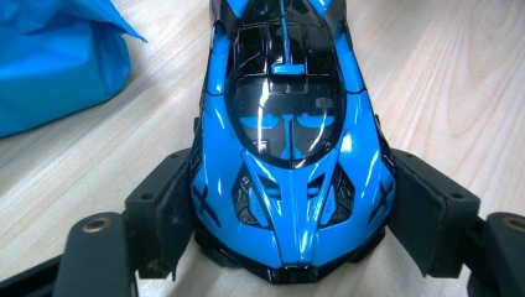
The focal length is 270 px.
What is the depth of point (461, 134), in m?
0.123
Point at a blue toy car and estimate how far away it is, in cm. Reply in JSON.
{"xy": [292, 163], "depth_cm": 7.9}
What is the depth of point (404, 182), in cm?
7.6
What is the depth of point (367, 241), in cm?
7.7
